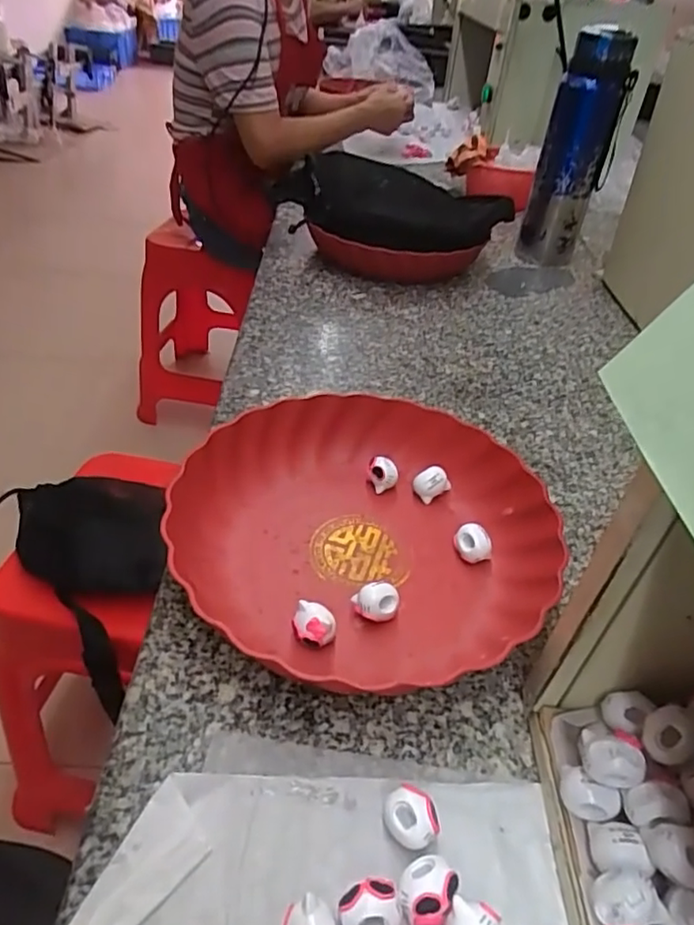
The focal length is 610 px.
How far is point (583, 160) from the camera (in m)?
0.757
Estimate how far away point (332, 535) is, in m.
0.379
